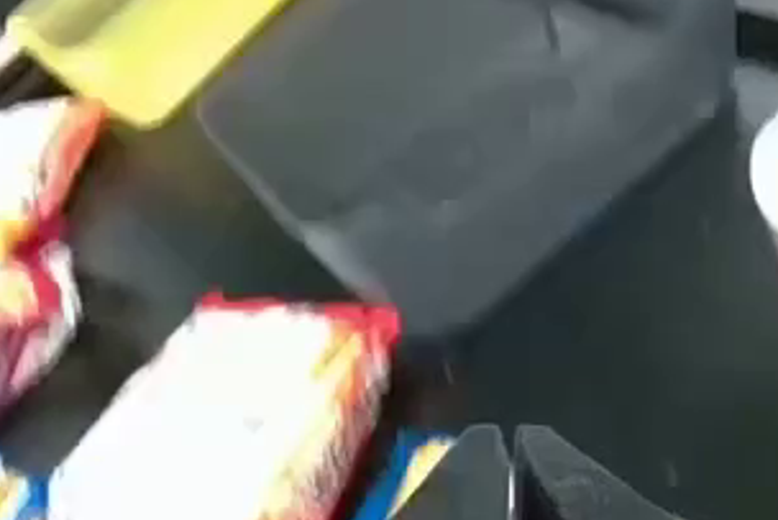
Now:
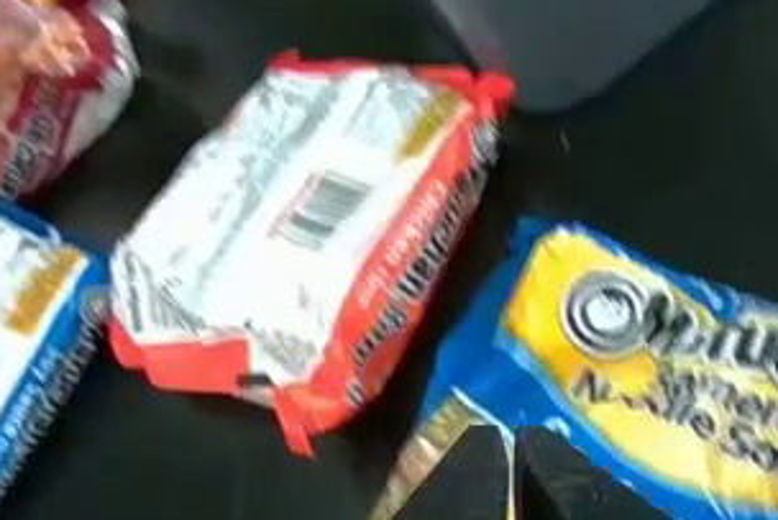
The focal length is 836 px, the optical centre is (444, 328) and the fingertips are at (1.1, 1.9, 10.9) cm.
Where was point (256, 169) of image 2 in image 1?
[184, 395]
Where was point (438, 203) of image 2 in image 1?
[340, 423]
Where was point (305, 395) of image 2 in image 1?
out of view
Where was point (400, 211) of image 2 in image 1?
[309, 428]
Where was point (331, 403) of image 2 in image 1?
out of view
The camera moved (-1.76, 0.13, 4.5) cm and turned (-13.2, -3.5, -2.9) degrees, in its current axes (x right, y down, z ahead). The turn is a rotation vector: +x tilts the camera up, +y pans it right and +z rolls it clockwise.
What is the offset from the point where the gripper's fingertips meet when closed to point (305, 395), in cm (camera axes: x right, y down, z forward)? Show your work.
Same point in image 1: out of view, so can't triangulate
Estimated depth ≈ 23.3 cm
Right of the camera = (x - centre x) * depth / focal length = (305 - 444) * 23.3 / 836 = -3.9 cm
Down from the camera = (y - centre y) * depth / focal length = (395 - 328) * 23.3 / 836 = 1.9 cm
Offset = (right, down, depth) - fingertips = (-3.9, 1.9, 23.3) - (1.1, 1.9, 10.9) = (-5.0, 0.0, 12.4) cm
Would the fingertips close on that exact spot? no
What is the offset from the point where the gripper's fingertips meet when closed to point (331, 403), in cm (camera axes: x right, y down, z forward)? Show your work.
Same point in image 1: out of view, so can't triangulate
Estimated depth ≈ 23.1 cm
Right of the camera = (x - centre x) * depth / focal length = (331 - 444) * 23.1 / 836 = -3.1 cm
Down from the camera = (y - centre y) * depth / focal length = (403 - 328) * 23.1 / 836 = 2.1 cm
Offset = (right, down, depth) - fingertips = (-3.1, 2.1, 23.1) - (1.1, 1.9, 10.9) = (-4.2, 0.2, 12.2) cm
Would the fingertips close on that exact spot? no
